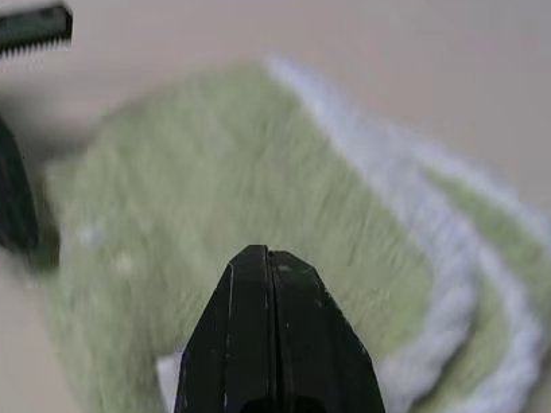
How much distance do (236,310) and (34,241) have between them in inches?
4.26

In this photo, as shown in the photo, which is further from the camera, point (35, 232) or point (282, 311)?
point (35, 232)

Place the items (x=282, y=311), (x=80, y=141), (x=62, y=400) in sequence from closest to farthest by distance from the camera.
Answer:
1. (x=282, y=311)
2. (x=62, y=400)
3. (x=80, y=141)

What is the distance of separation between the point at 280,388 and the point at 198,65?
270 mm

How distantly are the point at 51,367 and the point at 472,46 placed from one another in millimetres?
298

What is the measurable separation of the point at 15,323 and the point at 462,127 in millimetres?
222

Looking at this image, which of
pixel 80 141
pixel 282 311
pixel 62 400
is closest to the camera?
pixel 282 311

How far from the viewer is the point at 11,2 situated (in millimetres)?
406

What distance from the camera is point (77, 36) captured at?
35.6 cm

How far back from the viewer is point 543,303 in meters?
0.155

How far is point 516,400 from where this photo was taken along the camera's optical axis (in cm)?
13.2

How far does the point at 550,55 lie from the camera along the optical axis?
0.332m

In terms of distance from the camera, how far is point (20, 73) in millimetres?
320

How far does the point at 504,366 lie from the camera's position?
13.5cm

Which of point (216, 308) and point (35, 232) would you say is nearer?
point (216, 308)

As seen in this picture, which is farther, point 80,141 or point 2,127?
point 80,141

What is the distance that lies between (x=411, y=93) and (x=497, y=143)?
0.181 ft

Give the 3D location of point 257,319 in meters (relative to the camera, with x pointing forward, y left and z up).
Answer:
(0.095, 0.003, -0.020)

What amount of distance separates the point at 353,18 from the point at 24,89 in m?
0.220

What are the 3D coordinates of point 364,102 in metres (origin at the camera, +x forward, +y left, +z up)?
(0.290, -0.046, 0.054)

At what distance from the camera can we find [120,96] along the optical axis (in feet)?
0.975

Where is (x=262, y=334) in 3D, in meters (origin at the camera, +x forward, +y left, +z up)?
(0.091, 0.002, -0.022)

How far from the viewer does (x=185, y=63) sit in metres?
0.323
